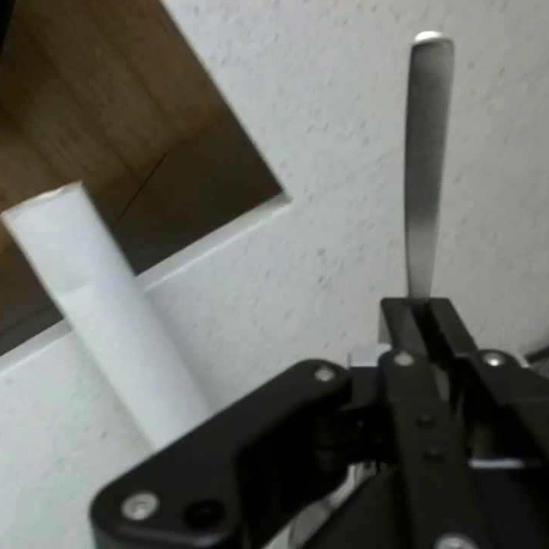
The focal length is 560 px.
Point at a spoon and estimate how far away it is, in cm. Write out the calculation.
Pixel: (427, 152)
Opposite edges: (404, 163), (443, 165)
Apparent size = √((443 − 404)² + (165 − 163)²) = 39 px
Physical size ≈ 1.3 cm
Depth = focal length × physical size / apparent size = 560 × 1.3 / 39 = 18.7 cm
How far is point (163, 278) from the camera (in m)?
0.34
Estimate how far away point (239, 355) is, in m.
0.37
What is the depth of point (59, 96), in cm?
120.1
